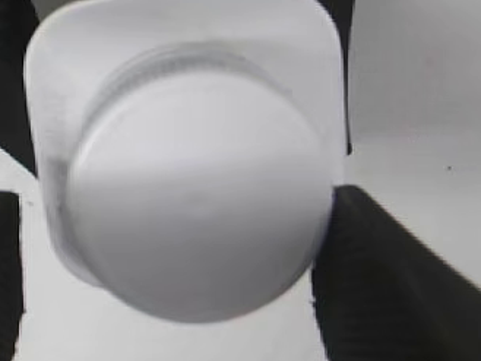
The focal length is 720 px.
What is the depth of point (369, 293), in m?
0.095
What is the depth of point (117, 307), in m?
0.241
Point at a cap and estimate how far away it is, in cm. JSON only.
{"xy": [195, 209], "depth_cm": 10.1}
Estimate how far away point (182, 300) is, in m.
0.103
